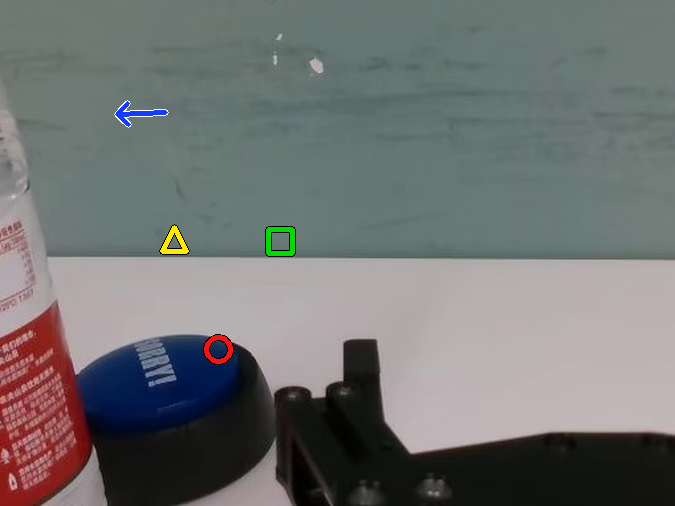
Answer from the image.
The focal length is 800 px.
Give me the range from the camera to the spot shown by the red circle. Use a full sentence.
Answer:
The spot shown by the red circle lies at roughly 32.8 centimeters from the camera.
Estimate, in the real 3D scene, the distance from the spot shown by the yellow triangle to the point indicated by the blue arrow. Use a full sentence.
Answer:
Going straight from the spot shown by the yellow triangle to the point indicated by the blue arrow covers 9.1 centimeters.
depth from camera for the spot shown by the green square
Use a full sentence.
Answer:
Relative to the camera, the spot shown by the green square sits at a depth of 53.0 centimeters.
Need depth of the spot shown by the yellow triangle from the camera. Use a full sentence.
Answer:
From the viewpoint of this photo, the spot shown by the yellow triangle is 55.2 centimeters away.
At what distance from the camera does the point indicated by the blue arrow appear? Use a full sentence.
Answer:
In camera coordinates, the point indicated by the blue arrow has a depth of 52.8 centimeters.
